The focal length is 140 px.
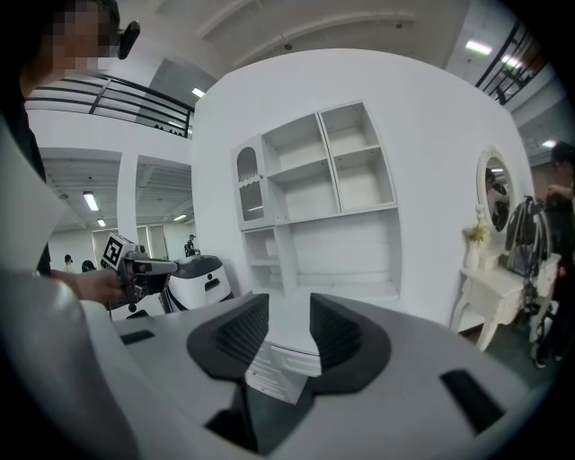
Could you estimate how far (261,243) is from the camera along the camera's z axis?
1.111m

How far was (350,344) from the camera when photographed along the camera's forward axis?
61mm

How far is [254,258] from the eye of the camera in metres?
1.010

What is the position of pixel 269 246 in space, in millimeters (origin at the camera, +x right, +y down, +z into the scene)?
(-154, 149, 1157)

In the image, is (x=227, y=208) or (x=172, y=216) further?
(x=172, y=216)

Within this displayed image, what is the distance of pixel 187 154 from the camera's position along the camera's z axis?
1.570 meters

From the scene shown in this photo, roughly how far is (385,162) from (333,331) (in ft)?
2.489

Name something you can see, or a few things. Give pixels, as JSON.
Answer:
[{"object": "drawer", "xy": [286, 358]}]

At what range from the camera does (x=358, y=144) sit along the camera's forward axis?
76.9 centimetres

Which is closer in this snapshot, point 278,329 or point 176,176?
point 278,329

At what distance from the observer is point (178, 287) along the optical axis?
858 millimetres

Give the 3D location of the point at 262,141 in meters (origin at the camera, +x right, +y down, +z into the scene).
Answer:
(-0.164, -0.598, 0.817)

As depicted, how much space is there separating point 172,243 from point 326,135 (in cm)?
774.7

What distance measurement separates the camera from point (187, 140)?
5.122 ft

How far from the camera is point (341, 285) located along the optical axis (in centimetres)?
87.6

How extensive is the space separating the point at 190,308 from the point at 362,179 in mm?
1591

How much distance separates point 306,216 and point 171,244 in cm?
750.4
